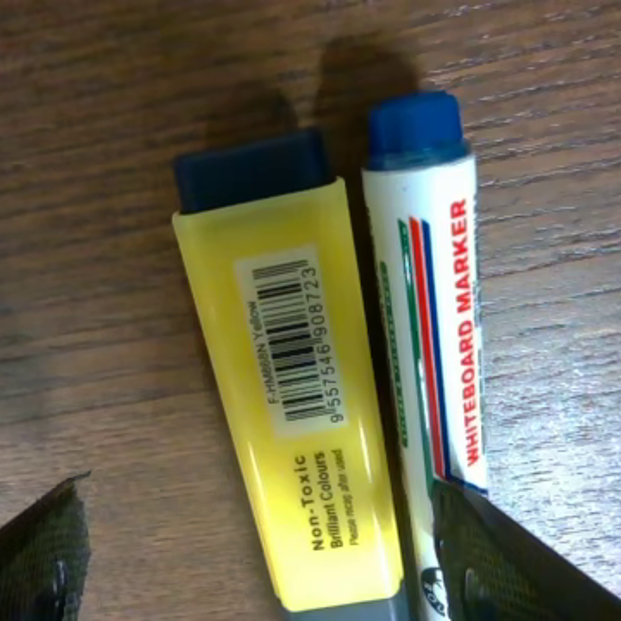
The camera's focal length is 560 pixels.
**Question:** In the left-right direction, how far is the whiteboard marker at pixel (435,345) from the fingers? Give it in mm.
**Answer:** Relative to the jaws, the side-to-side position of the whiteboard marker at pixel (435,345) is 26 mm right.

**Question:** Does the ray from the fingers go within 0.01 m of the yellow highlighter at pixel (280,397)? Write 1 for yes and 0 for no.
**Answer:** 0

